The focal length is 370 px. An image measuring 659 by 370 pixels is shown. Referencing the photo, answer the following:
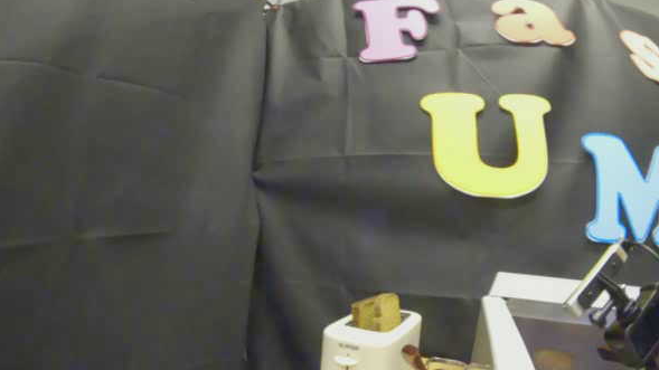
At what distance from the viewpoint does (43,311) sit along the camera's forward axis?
0.46m

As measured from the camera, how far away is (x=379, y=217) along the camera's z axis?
3.121ft

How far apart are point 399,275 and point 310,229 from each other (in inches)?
11.47

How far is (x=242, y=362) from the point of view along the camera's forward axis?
0.85 m

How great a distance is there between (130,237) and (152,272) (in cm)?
10.4

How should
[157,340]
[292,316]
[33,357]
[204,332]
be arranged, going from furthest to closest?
[292,316]
[204,332]
[157,340]
[33,357]

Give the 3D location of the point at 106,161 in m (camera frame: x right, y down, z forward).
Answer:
(-0.451, -0.085, 0.645)

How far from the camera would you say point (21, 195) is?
0.47m

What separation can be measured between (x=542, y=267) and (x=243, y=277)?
80.5 cm

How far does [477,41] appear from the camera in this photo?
977 millimetres

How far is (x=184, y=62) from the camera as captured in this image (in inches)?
33.82

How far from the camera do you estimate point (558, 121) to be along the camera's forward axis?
2.740ft

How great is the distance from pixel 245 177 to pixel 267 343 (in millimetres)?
579

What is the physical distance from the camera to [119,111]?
68.5 centimetres

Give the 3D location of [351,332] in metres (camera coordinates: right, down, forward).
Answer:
(0.041, 0.272, 0.540)

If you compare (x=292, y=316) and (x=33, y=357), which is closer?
(x=33, y=357)

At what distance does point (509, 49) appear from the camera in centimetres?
93.4

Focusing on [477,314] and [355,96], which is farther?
[355,96]

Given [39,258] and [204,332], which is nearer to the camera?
[39,258]

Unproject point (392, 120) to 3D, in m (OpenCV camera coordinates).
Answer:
(0.178, -0.217, 1.005)

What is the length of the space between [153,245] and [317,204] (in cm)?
47.3

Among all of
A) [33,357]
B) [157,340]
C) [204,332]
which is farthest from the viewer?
[204,332]

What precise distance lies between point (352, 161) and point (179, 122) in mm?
474
